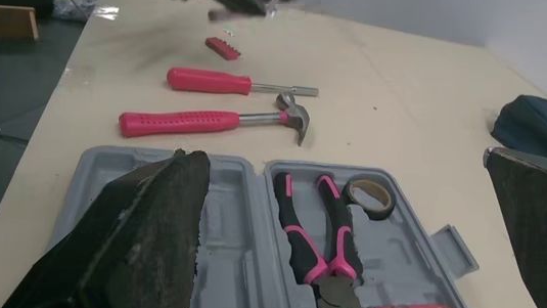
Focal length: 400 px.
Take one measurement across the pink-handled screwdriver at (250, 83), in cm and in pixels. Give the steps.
Real size ≈ 17.8 cm
Endpoints: (166, 77), (317, 89)
Size in the image = √((317 - 166)² + (89 - 77)²) = 151 px
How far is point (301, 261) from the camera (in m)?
0.26
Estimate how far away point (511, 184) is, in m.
0.09
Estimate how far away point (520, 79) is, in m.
0.82
